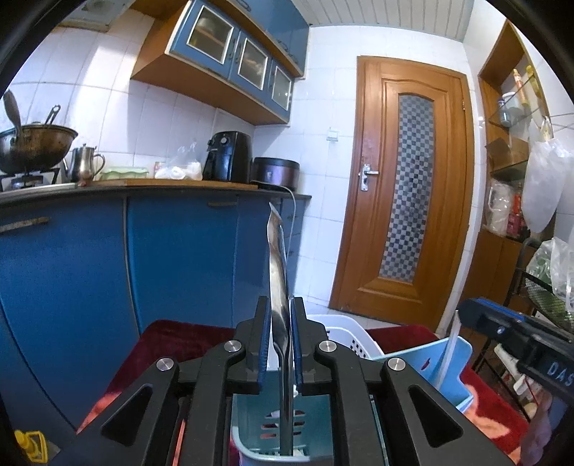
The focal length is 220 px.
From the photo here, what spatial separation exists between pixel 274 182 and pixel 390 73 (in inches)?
46.51

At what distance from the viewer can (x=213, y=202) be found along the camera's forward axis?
714 millimetres

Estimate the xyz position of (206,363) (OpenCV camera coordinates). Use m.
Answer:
(-0.028, 0.044, 0.071)

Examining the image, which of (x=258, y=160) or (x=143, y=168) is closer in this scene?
(x=143, y=168)

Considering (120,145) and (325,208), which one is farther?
(325,208)

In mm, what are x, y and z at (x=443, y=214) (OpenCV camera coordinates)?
(1034, -200, 1146)

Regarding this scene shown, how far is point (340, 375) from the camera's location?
0.064 metres

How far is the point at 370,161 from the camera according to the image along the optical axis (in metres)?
1.278

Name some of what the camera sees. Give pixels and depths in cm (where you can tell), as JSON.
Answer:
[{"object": "teal slotted holder", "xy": [251, 427]}, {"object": "metal spatula", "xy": [278, 265]}, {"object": "basket", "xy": [420, 362], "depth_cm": 14.0}]

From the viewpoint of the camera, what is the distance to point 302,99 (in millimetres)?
1402

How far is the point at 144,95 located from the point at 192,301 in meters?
0.991

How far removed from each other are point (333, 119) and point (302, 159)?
372 mm

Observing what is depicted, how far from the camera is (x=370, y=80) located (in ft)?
3.741

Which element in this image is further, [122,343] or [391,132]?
[391,132]

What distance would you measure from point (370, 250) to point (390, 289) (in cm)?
31.5

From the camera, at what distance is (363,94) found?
119.1 cm

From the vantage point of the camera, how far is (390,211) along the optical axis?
1.289m

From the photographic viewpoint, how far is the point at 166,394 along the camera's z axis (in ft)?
0.172
